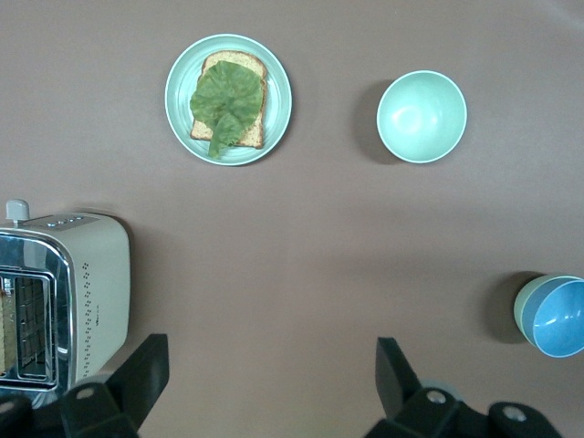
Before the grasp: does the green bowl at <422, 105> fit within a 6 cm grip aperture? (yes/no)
No.
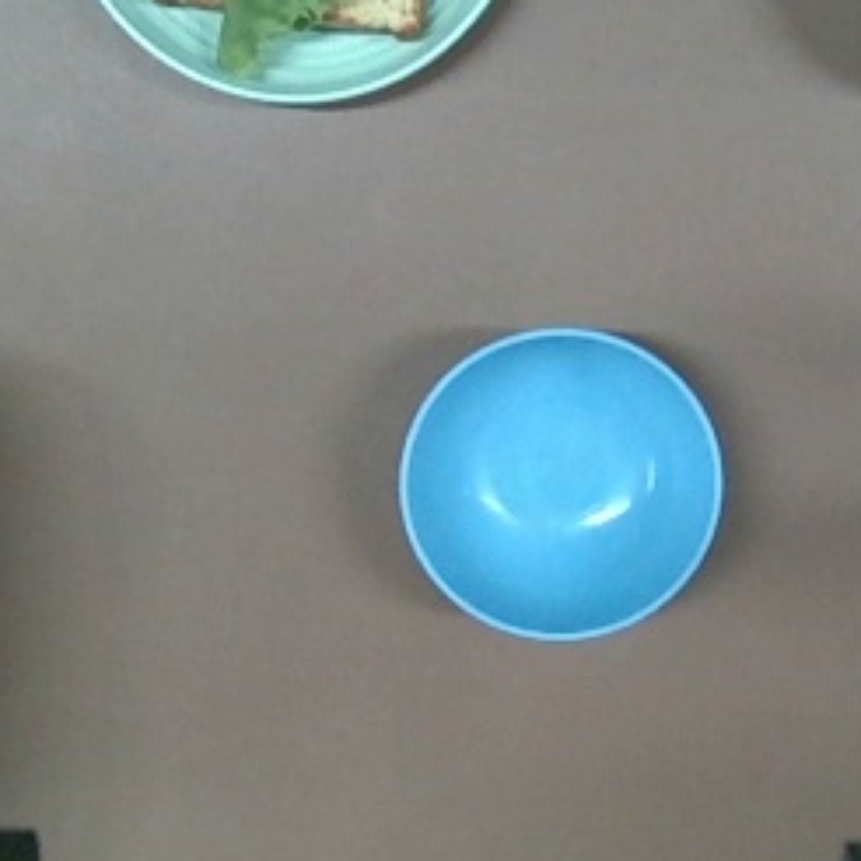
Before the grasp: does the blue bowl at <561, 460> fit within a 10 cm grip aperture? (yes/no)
No.
